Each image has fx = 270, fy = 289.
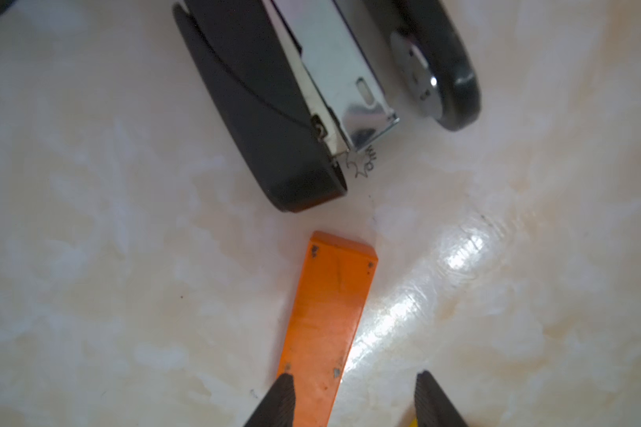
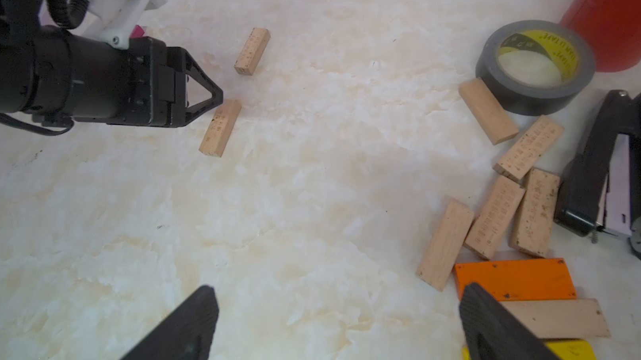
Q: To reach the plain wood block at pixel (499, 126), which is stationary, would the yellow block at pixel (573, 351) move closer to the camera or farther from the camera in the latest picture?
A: farther
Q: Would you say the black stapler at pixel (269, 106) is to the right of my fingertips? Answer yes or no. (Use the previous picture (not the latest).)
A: no
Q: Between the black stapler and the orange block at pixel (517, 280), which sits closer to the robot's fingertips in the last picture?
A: orange block
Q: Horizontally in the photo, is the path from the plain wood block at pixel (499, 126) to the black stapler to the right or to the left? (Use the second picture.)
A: right
